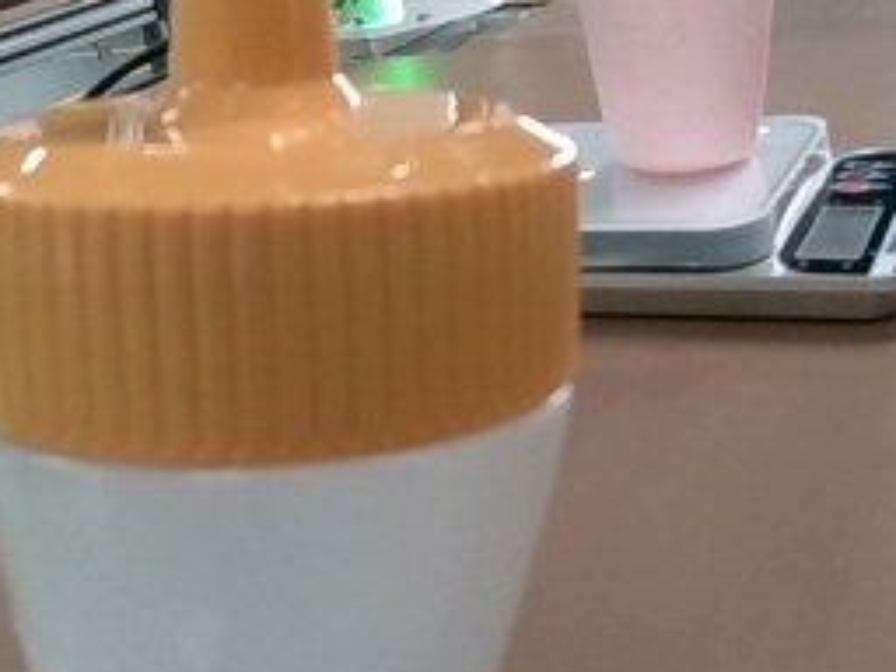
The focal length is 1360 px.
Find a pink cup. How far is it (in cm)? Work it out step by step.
Pixel: (673, 1)
Endpoints: (589, 47), (768, 47)
Apparent size = 768 - 589 = 179 px
Real size ≈ 6.4 cm
Depth = focal length · real size / apparent size = 1360 · 6.4 / 179 = 48.6 cm
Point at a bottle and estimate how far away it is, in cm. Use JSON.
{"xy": [260, 299], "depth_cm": 8.1}
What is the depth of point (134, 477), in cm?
8.5
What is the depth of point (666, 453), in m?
0.39
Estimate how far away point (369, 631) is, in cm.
9.2
